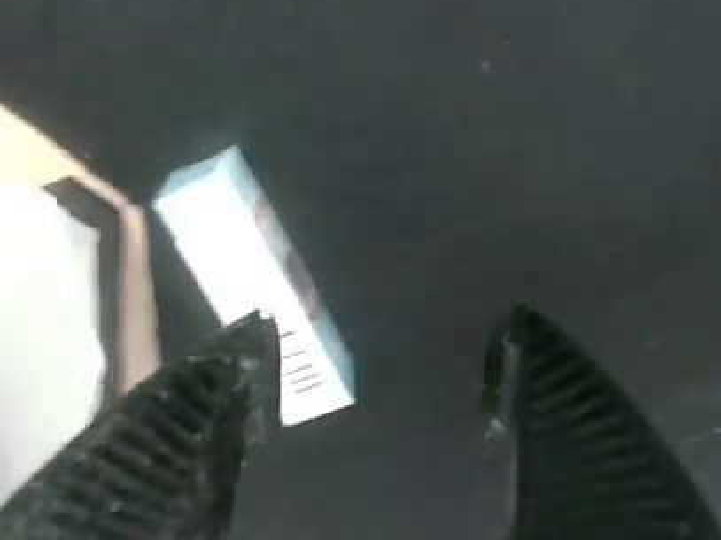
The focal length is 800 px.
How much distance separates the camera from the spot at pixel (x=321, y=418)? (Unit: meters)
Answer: 0.198
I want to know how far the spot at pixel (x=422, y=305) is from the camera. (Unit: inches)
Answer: 7.2
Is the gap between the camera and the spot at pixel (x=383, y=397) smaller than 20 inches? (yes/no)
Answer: yes
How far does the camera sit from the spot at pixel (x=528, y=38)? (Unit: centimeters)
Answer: 15.3
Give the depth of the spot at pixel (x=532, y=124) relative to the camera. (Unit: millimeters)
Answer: 162
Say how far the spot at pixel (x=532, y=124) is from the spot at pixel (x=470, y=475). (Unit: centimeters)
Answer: 9.4
